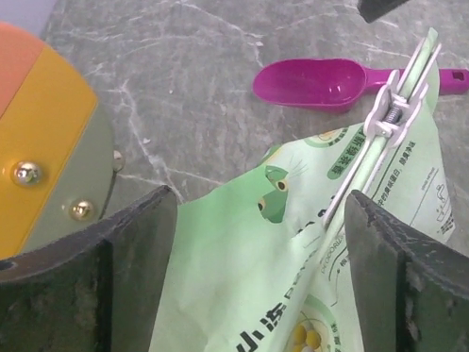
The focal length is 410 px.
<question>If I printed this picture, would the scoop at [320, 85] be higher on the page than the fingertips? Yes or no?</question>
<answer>Yes.</answer>
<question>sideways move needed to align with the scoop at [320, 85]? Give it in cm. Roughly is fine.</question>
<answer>About 5 centimeters to the right.</answer>
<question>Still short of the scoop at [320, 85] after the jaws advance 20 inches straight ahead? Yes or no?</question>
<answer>no</answer>
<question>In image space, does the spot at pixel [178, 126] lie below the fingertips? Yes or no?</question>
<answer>No.</answer>
